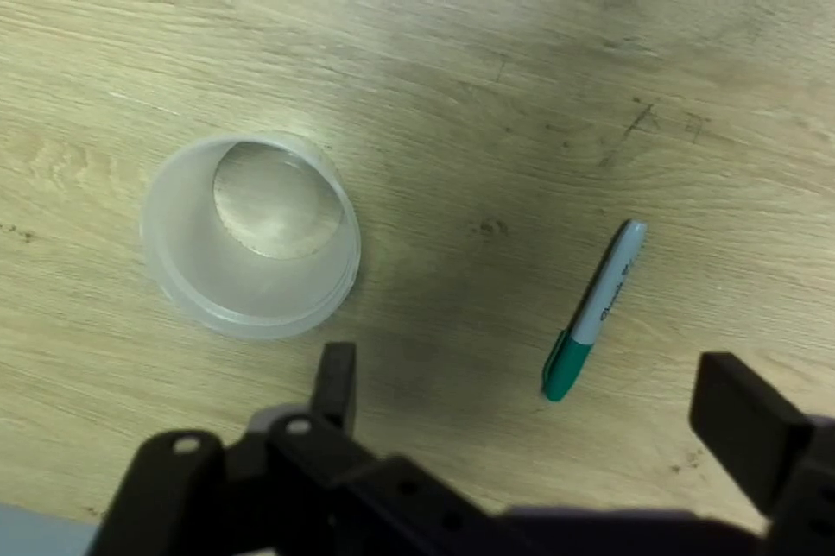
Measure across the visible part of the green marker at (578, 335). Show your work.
True span ≈ 13.8 cm
Edges: (547, 399), (636, 220)
Span in the image = √((636 - 547)² + (399 - 220)²) = 200 px
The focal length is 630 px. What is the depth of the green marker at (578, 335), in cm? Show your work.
Depth = focal length × true span / span in the image = 630 × 13.8 / 200 = 43.5 cm
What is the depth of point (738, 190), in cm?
39.6
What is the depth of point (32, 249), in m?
0.430
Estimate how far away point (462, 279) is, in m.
0.430
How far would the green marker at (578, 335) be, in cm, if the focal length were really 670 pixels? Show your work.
Depth = focal length × true span / span in the image = 670 × 13.8 / 200 = 46.2 cm
